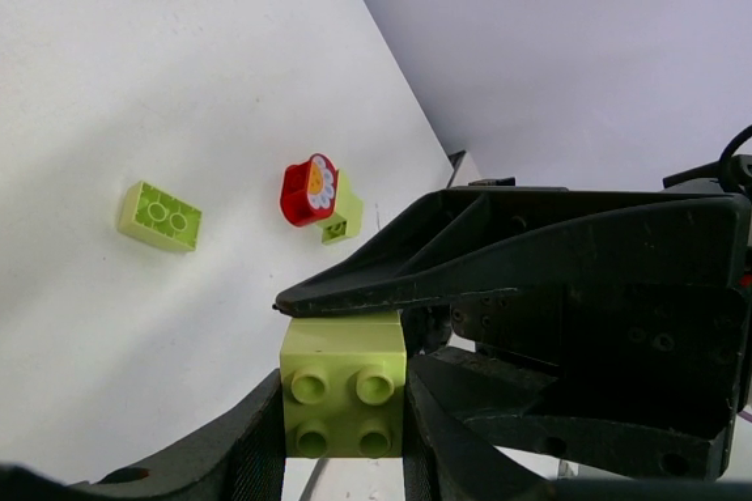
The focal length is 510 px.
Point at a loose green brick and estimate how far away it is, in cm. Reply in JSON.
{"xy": [160, 216], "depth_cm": 34.0}
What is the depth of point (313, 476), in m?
0.441
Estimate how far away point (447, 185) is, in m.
0.729
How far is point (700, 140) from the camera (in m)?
0.656
